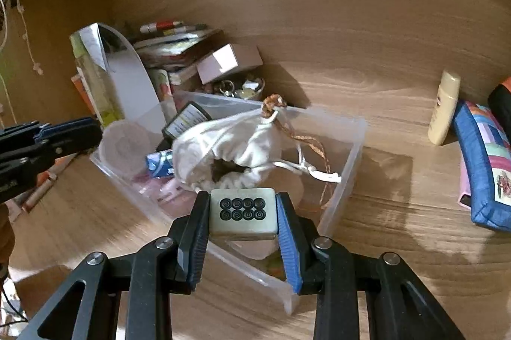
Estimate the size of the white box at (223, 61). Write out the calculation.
True span ≈ 9.5 cm
Edge pixels: (197, 70), (258, 50)
Apparent span = √((258 - 197)² + (70 - 50)²) = 64 px
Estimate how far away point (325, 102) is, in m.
0.337
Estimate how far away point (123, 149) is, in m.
0.229
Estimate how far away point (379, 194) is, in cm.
20.6
